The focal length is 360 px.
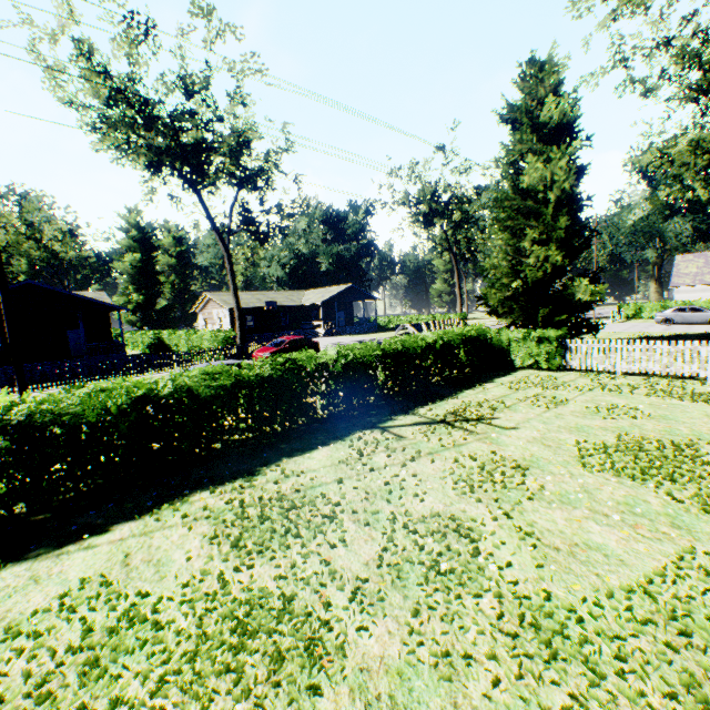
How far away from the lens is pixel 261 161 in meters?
31.5

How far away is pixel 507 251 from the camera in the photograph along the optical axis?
22.1m

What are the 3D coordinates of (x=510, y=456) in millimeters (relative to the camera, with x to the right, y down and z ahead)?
(3204, 2086, 7297)

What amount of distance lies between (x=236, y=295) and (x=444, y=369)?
19.6 metres

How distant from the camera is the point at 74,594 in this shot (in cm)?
432

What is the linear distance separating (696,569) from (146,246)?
256ft

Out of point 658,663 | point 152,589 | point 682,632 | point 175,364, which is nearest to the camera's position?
point 658,663

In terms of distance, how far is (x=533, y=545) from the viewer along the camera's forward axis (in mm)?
4547

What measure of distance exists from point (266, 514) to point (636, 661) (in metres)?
4.67

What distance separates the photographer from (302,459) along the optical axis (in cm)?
785

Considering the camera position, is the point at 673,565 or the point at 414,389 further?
the point at 414,389

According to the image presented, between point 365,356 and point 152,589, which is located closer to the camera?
point 152,589

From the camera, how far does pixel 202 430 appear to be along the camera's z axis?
7605 mm

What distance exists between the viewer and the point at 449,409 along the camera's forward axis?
10.6 meters

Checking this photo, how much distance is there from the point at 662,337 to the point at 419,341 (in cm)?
1983

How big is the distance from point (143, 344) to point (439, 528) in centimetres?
4422

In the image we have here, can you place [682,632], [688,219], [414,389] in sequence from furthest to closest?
[688,219], [414,389], [682,632]

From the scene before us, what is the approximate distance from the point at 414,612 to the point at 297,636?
120 cm

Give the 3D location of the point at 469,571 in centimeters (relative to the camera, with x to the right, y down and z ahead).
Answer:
(137, 258, 423)

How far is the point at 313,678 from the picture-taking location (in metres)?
3.12

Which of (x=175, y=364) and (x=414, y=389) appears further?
(x=175, y=364)

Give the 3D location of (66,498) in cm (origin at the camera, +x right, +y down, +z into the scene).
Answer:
(-520, 258, 639)

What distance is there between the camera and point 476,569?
4273 mm
